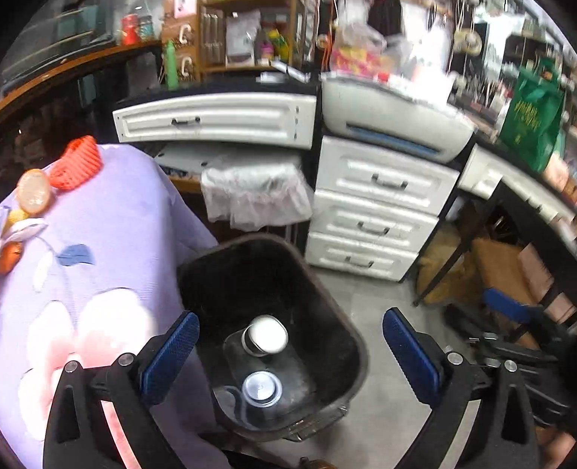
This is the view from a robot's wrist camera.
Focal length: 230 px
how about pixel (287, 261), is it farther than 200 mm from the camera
yes
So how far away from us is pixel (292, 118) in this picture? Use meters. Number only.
0.552
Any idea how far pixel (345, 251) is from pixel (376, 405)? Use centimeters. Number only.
58.3
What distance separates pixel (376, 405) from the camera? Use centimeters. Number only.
58.8
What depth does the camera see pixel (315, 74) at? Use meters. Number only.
0.610
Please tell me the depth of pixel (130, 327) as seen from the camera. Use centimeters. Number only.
10.3
